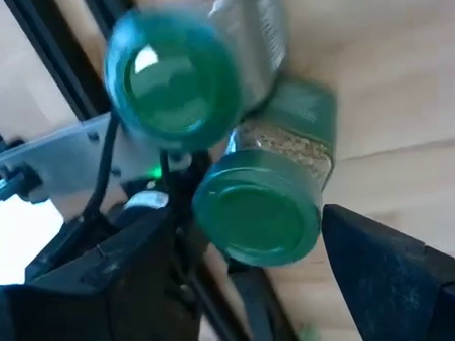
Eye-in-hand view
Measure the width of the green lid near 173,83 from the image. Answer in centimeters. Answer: 4.2 cm
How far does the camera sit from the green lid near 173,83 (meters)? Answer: 0.098 m
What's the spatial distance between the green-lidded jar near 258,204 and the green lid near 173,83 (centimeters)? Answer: 4.7 cm
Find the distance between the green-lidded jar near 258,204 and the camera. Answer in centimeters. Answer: 10.8 cm
